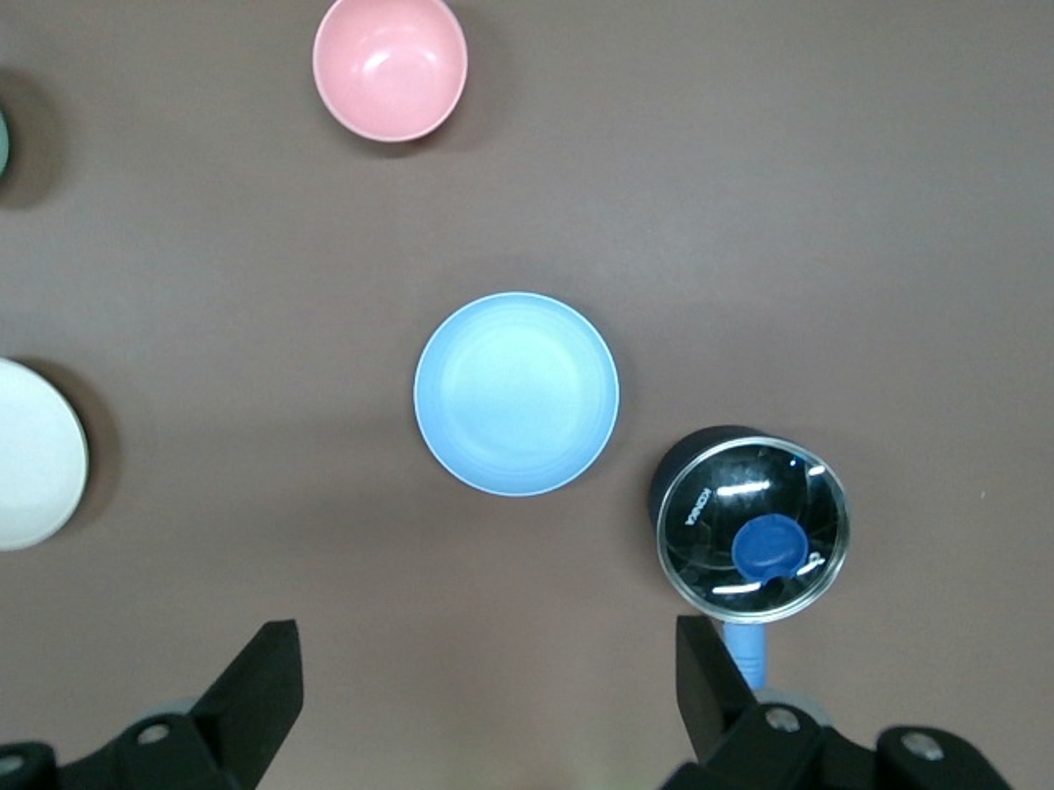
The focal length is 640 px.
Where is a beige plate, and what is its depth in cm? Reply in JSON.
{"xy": [32, 453], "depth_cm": 63.4}
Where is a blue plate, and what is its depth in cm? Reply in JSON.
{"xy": [516, 395], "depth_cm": 64.2}
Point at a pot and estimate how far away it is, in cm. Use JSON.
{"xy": [755, 522], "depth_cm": 55.2}
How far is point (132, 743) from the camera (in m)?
0.101
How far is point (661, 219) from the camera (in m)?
0.616
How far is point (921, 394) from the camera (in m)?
0.627
